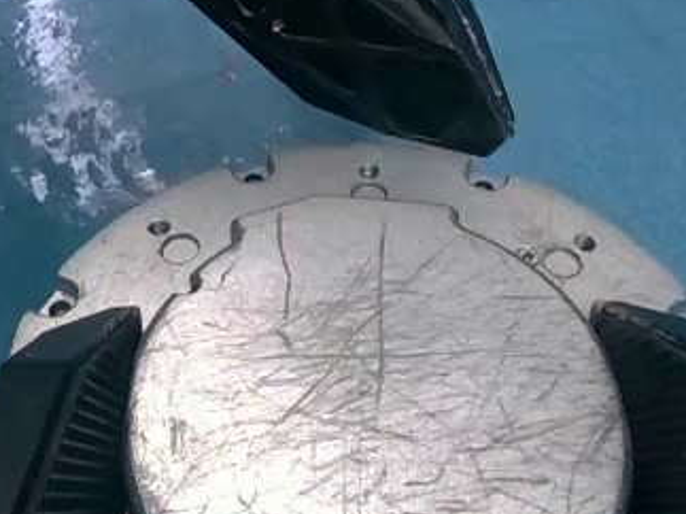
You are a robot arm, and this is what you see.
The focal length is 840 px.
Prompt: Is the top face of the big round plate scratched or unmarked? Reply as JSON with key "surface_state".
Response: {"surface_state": "scratched"}

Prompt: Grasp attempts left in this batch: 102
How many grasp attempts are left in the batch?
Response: There are 102 grasp attempts left in the batch.

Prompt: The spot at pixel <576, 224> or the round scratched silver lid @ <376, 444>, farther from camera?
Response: The spot at pixel <576, 224> is more distant.

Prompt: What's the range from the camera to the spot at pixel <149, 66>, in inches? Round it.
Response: It's 8 inches away.

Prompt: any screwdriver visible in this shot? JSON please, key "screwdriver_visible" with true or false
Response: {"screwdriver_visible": false}

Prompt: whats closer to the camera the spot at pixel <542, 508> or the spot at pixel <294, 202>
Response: That would be the spot at pixel <542, 508>.

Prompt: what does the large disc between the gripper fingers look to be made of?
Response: It looks like it's made of bare silvery metal.

